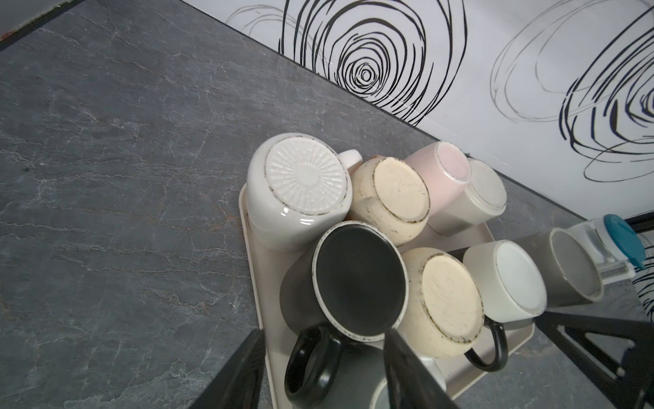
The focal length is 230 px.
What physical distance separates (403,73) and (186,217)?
415 millimetres

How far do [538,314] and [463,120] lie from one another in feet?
1.22

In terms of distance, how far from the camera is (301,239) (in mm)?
192

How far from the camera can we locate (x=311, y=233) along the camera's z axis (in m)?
0.18

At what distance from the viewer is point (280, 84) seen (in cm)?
35.8

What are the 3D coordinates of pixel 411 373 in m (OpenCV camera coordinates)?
(0.026, 0.046, 0.068)

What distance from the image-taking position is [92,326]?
0.17 metres

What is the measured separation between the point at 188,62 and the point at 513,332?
57.0 centimetres

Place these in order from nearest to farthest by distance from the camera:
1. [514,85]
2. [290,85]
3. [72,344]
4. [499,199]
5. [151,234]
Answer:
1. [72,344]
2. [151,234]
3. [499,199]
4. [290,85]
5. [514,85]

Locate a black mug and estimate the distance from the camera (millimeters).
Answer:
(357, 279), 163 millimeters

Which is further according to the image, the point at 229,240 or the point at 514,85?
the point at 514,85

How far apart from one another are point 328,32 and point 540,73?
0.36m

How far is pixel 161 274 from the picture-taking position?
0.20 meters

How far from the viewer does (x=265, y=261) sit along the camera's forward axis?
23.9 cm

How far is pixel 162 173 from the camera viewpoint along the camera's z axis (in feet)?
0.78

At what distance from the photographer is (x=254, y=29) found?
39.8 cm

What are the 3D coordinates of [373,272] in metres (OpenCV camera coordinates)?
(0.036, 0.045, 0.170)

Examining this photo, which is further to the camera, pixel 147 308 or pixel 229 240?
pixel 229 240
